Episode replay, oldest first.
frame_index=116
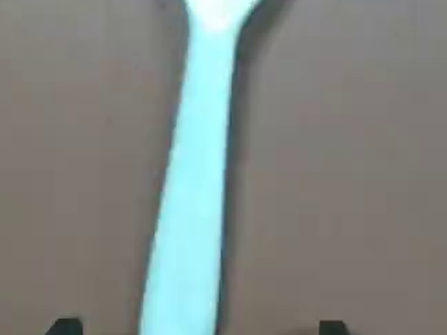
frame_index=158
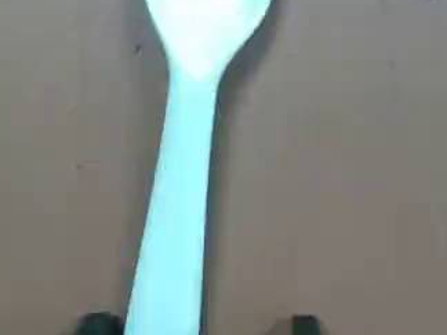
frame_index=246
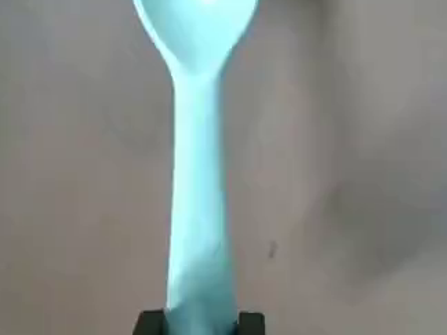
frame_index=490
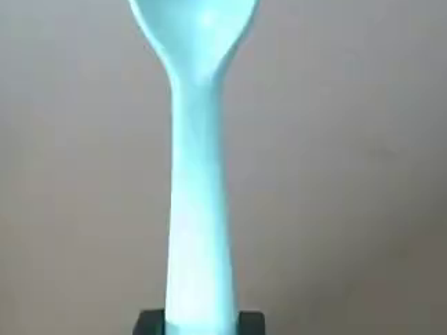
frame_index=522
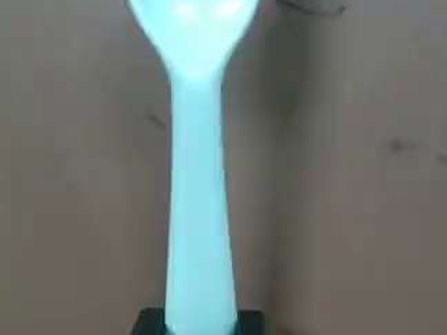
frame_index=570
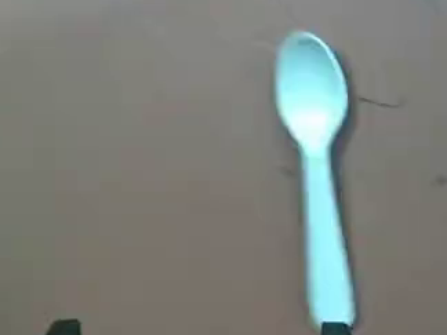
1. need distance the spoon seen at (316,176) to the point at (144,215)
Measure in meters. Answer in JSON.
{"result_m": 0.114}
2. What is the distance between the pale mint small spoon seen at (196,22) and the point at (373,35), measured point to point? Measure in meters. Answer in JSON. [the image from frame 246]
{"result_m": 0.061}
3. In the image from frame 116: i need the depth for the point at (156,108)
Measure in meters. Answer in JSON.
{"result_m": 0.154}
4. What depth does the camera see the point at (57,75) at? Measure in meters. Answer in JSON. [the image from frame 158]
{"result_m": 0.146}
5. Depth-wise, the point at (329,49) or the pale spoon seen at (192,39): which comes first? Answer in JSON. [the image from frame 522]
{"result": "pale spoon seen at (192,39)"}
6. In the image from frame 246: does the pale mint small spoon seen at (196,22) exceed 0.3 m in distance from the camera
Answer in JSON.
{"result": false}
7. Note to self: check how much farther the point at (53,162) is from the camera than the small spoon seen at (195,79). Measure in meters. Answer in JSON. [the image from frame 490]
{"result_m": 0.341}
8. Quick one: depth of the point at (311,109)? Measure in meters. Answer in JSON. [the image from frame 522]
{"result_m": 0.157}
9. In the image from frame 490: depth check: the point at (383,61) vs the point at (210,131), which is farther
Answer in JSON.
{"result": "point at (383,61)"}
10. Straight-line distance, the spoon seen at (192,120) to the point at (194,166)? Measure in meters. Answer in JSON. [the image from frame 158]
{"result_m": 0.011}
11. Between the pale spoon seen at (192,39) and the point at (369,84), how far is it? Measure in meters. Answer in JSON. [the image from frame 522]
{"result_m": 0.054}
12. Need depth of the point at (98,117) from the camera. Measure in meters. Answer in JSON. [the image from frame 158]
{"result_m": 0.147}
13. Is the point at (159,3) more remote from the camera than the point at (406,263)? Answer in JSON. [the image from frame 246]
{"result": false}
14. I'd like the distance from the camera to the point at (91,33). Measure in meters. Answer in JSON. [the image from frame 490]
{"result_m": 0.406}
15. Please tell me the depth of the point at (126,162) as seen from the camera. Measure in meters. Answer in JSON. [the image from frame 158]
{"result_m": 0.149}
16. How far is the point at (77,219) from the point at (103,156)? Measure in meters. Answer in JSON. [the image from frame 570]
{"result_m": 0.051}
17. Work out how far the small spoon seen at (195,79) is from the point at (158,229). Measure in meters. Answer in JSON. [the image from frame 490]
{"result_m": 0.334}
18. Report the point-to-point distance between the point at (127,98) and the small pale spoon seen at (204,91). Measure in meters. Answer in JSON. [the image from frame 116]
{"result_m": 0.028}
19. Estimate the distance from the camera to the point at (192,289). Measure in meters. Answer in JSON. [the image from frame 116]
{"result_m": 0.149}
